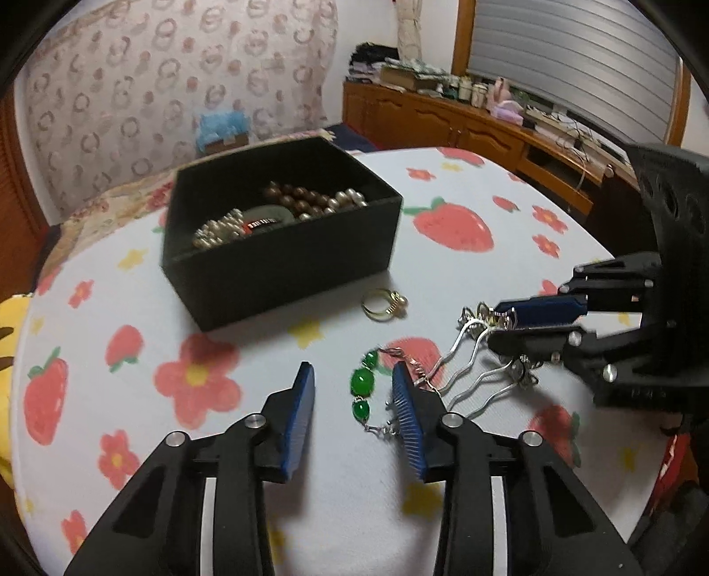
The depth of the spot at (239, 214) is 0.192 m.
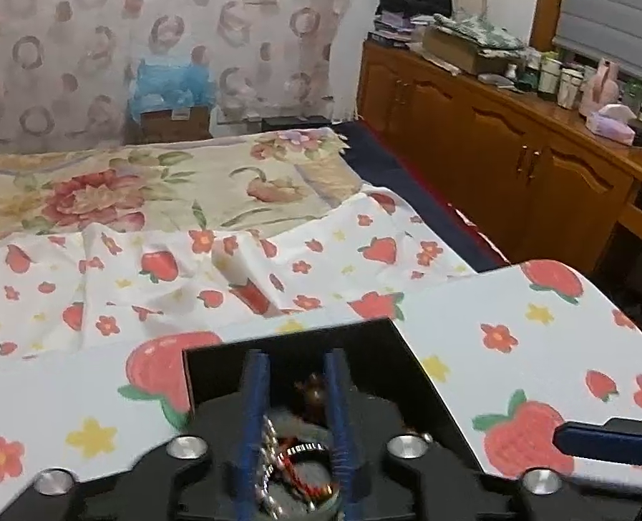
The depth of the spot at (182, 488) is 0.070 m.
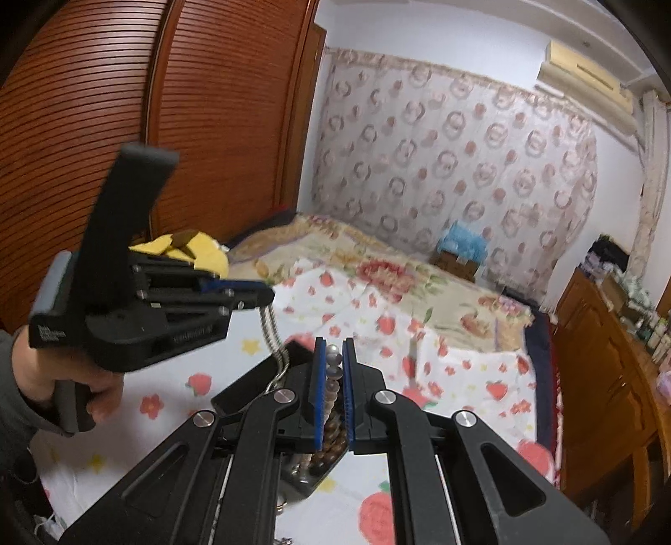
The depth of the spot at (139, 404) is 0.226 m.
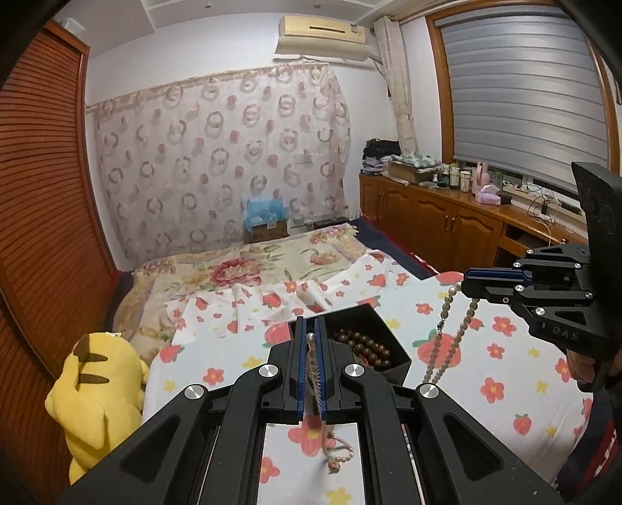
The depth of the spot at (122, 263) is 1.737 m.
